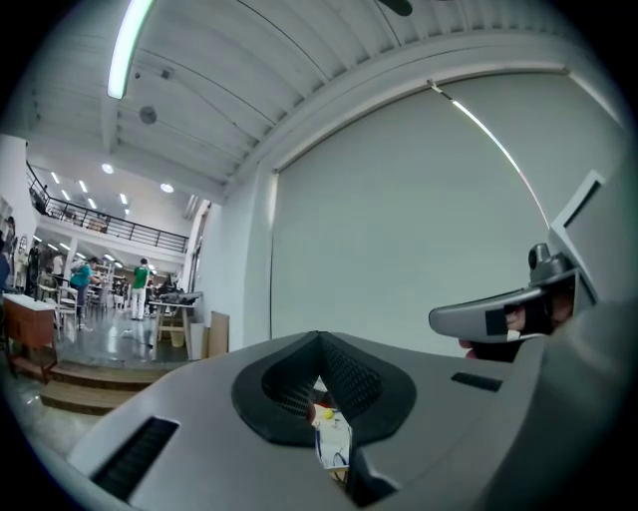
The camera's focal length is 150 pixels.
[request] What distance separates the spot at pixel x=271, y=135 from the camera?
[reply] Its depth is about 128.5cm.
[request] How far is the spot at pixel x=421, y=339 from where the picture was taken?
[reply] The spot at pixel x=421, y=339 sits about 50.3cm away.
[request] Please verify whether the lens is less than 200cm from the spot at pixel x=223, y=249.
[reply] yep
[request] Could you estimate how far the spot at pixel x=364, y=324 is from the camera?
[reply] Roughly 68.9cm.
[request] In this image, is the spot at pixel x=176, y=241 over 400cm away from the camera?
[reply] yep
